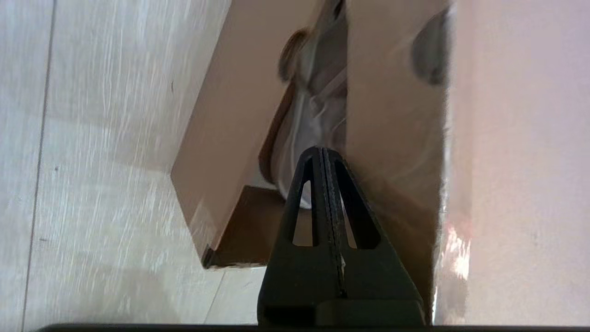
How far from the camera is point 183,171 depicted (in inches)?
11.09

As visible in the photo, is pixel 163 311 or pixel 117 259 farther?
pixel 163 311

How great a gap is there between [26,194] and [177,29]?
186mm

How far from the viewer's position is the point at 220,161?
229mm

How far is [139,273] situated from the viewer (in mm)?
345

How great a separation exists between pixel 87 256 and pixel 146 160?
12.0 centimetres

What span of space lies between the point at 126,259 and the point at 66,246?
59 mm

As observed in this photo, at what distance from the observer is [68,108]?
23.6 centimetres

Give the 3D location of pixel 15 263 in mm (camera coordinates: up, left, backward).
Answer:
(-86, 252, -271)

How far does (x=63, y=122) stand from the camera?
0.782 feet

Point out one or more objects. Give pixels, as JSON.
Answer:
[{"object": "white shoe", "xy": [295, 133]}]

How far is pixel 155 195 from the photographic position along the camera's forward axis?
30.8cm

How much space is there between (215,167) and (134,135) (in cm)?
9.6

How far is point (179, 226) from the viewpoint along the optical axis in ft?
1.121

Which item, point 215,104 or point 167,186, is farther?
point 167,186

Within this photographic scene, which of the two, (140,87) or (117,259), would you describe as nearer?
(140,87)

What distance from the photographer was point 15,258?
0.883ft

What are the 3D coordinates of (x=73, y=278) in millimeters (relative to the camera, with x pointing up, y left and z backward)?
(-113, 226, -306)
